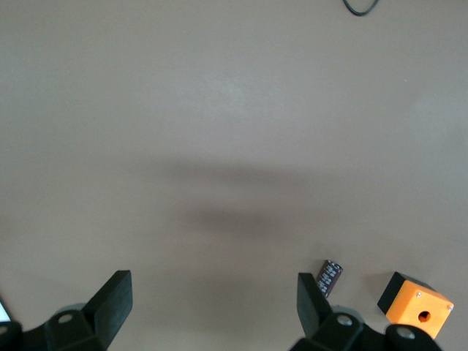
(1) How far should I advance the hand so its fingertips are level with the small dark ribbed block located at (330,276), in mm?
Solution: ~313mm
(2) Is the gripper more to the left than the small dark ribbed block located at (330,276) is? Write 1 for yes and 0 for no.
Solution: 1
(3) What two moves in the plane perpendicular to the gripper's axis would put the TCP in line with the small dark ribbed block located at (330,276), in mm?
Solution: right 181mm and down 153mm
